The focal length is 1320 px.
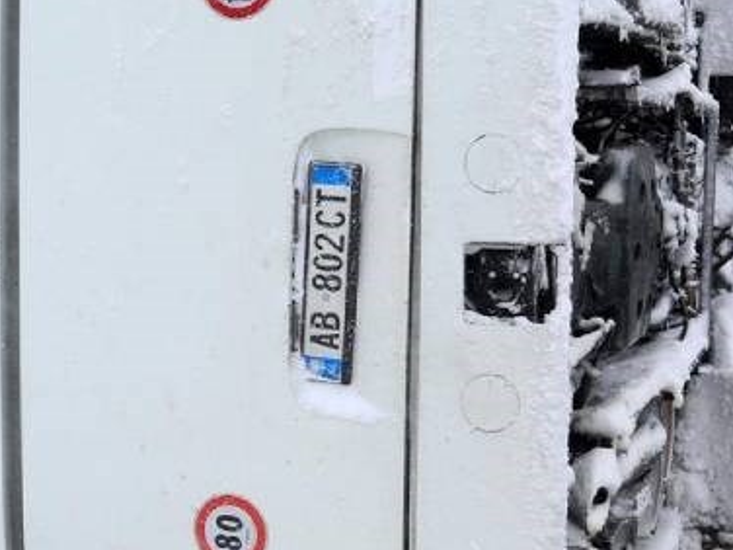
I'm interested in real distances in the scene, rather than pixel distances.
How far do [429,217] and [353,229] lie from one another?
14cm

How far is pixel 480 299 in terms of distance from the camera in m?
2.40

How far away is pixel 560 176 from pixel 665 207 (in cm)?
148

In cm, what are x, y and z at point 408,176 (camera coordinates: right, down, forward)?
(7, -18, 240)

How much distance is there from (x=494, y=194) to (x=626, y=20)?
63cm

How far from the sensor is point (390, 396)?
7.99 ft

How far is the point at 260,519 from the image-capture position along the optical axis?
99.0 inches

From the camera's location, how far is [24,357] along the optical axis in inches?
104

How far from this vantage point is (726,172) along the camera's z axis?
511 cm

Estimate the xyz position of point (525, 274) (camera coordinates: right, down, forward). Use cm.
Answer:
(28, 0, 239)

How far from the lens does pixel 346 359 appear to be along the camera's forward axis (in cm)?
244

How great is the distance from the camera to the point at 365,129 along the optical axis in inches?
94.6

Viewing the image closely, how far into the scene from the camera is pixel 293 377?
2.47 metres

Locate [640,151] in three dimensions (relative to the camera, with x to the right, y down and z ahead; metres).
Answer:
(0.71, -0.33, 3.52)

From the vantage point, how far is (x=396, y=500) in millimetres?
2449
